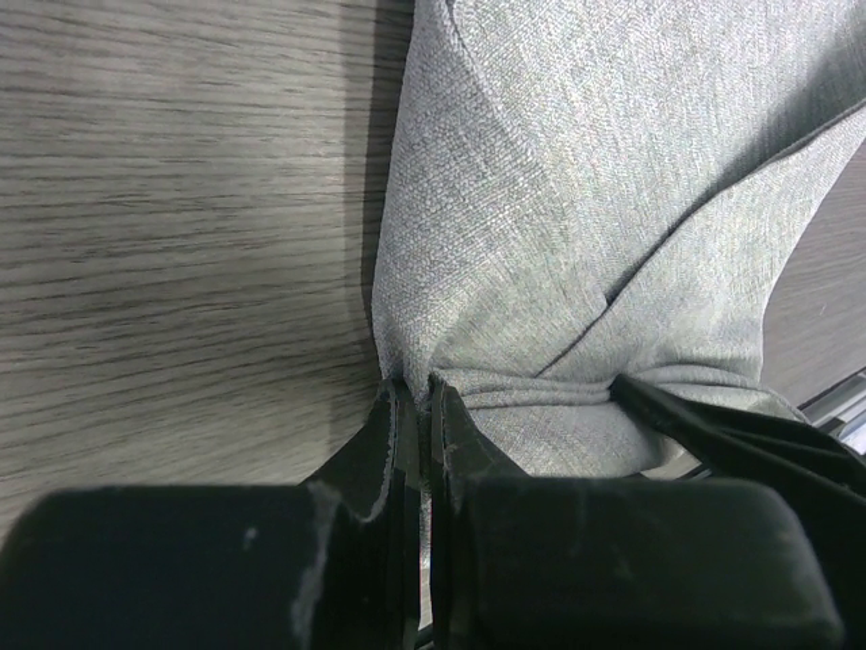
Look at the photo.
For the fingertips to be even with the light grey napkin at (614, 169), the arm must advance 0.065 m.
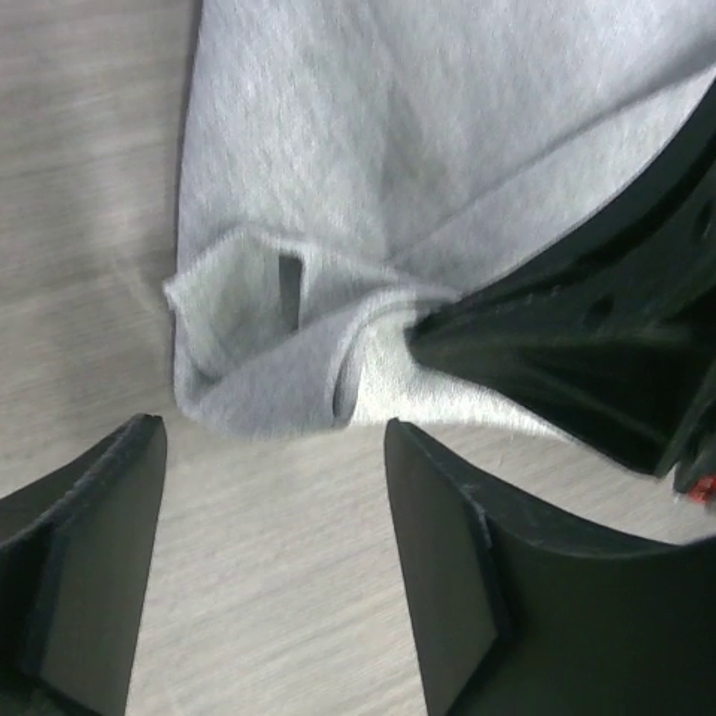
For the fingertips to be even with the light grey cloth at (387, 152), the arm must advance 0.094 m.
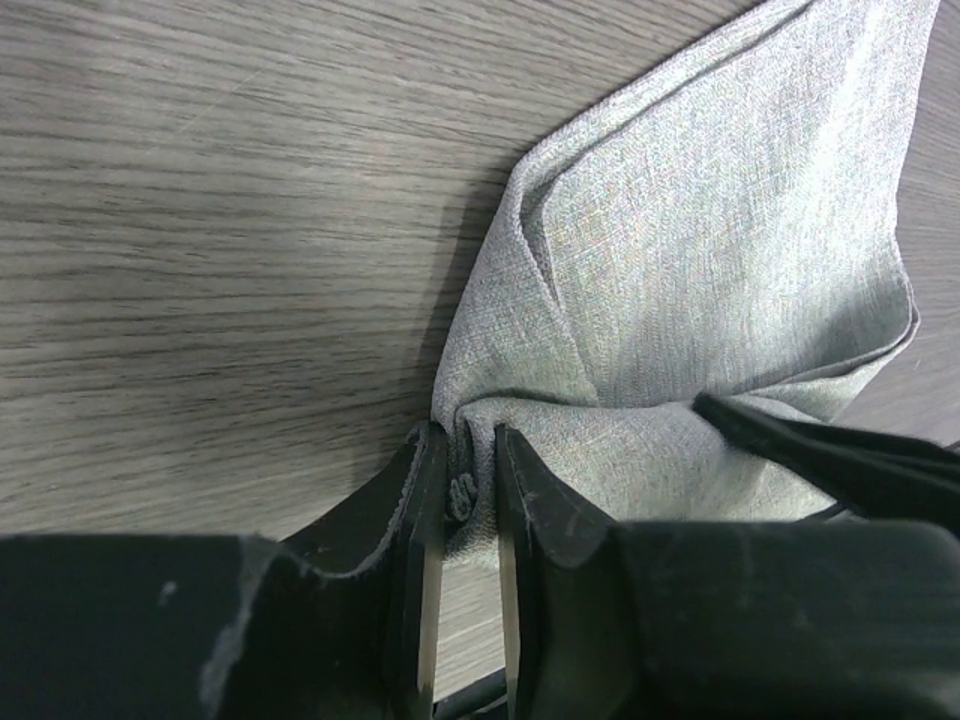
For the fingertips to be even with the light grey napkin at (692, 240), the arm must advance 0.065 m.
